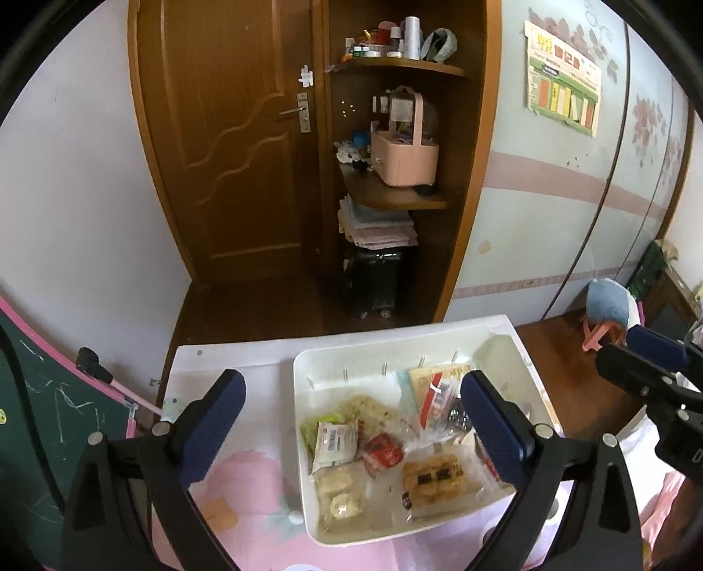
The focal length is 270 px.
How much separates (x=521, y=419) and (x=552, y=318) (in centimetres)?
171.6

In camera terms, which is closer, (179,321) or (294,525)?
(294,525)

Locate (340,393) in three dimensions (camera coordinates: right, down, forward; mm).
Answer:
(-14, 142, 381)

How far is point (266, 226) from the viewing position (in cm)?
133.4

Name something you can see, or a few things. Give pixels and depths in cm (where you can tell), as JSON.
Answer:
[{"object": "white plastic bin", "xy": [307, 518], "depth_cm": 19.5}, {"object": "pink cloth", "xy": [246, 483], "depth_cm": 28.1}, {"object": "green chalkboard", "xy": [39, 430]}, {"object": "white packet", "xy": [336, 441], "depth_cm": 28.2}, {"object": "yellow packet", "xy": [433, 386], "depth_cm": 33.8}, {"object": "red packet", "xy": [383, 449], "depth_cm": 28.1}]

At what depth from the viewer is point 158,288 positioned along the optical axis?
108.0cm

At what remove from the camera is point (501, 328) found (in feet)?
1.51

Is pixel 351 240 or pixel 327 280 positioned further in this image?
pixel 327 280

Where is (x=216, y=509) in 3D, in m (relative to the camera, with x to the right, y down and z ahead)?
(-0.180, 0.287, 0.246)

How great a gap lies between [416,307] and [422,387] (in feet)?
2.80

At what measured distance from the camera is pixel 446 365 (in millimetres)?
408

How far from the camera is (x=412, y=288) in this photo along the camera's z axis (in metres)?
1.21

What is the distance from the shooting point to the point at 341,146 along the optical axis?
1016mm

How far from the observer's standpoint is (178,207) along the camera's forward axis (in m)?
1.14

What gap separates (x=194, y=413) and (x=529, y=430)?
0.342 feet

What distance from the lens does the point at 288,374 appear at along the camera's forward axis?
407 millimetres

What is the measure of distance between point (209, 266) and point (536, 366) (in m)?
1.89

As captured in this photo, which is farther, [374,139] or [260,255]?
[260,255]
